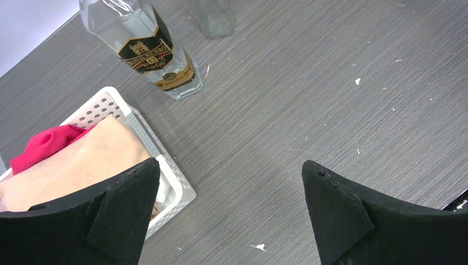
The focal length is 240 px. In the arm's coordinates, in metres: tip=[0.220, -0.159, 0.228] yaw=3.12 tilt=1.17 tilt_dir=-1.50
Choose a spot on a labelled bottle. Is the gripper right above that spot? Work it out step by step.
Labelled bottle: at (126, 22)
Spot straight below the gripper: (264, 186)
Error right in the image ≈ -0.112 m
Error up in the image ≈ 0.149 m
Image right, in the arm's axes = (cos(yaw), sin(yaw)) = (cos(3.12), sin(3.12)) = (-1.000, 0.022)
Image up, in the arm's axes = (-sin(yaw), cos(yaw)) = (-0.022, -1.000)
Move = error right × image right + error up × image up = -0.112 × (-1.000, 0.022) + 0.149 × (-0.022, -1.000) = (0.109, -0.151) m
New position = tip + move = (0.220, -0.159) + (0.109, -0.151) = (0.329, -0.310) m
Distance to move = √(0.109² + (-0.151)²) = 0.186 m
Lined up (within 0.02 m)? 0.186 ≥ 0.02, so no
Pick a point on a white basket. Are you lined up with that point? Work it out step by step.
White basket: at (106, 104)
Spot straight below the gripper: (264, 186)
Error right in the image ≈ -0.234 m
Error up in the image ≈ 0.124 m
Image right, in the arm's axes = (cos(yaw), sin(yaw)) = (cos(3.12), sin(3.12)) = (-1.000, 0.022)
Image up, in the arm's axes = (-sin(yaw), cos(yaw)) = (-0.022, -1.000)
Move = error right × image right + error up × image up = -0.234 × (-1.000, 0.022) + 0.124 × (-0.022, -1.000) = (0.231, -0.129) m
New position = tip + move = (0.220, -0.159) + (0.231, -0.129) = (0.451, -0.288) m
Distance to move = √(0.231² + (-0.129)²) = 0.265 m
Lined up (within 0.02 m)? 0.265 ≥ 0.02, so no
